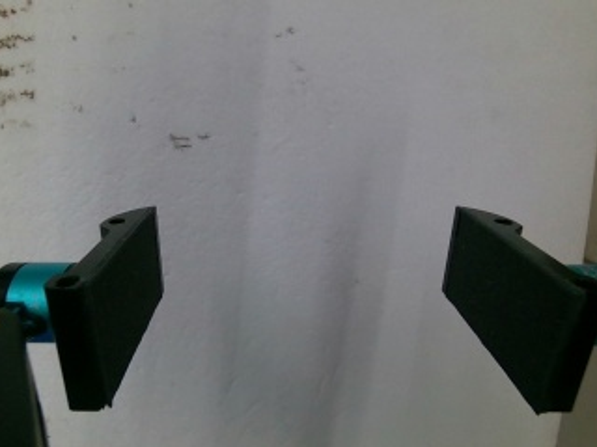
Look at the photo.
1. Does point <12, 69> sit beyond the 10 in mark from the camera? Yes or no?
No
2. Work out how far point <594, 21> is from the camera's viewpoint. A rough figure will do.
6 in
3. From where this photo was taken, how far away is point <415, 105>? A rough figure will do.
6 in
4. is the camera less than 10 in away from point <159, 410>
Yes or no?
Yes
